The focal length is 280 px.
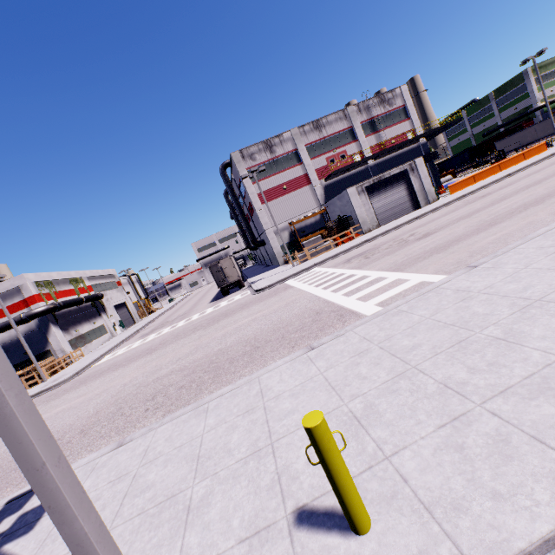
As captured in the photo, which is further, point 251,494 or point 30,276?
point 30,276

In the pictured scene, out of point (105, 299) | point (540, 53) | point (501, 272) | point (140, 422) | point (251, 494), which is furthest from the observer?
point (105, 299)

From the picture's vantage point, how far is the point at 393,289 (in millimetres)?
9562

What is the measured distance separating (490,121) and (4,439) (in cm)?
9571

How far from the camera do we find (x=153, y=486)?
4.54m

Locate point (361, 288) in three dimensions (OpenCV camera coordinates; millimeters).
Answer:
(3416, 443, 11328)

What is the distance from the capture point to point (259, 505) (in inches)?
132

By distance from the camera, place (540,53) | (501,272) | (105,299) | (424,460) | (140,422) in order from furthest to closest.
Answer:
1. (105,299)
2. (540,53)
3. (140,422)
4. (501,272)
5. (424,460)

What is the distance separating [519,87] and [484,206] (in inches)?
2781

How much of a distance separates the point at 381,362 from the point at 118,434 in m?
7.42

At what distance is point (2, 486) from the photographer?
773 centimetres

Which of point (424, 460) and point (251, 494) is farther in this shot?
point (251, 494)

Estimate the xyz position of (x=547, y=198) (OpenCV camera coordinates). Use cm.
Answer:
(1205, -354, 1238)

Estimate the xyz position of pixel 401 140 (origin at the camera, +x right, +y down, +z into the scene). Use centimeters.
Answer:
(1642, -1826, 3688)

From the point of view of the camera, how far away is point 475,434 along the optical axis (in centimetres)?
304

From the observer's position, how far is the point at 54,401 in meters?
15.9

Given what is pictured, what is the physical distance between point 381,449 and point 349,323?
5.11 m

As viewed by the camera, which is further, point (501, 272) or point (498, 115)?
point (498, 115)

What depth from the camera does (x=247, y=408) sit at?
5.62 metres

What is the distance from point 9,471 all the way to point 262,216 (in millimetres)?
29892

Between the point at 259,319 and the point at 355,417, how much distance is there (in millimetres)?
9811

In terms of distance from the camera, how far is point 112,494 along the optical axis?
189 inches

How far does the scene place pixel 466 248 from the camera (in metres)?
10.4
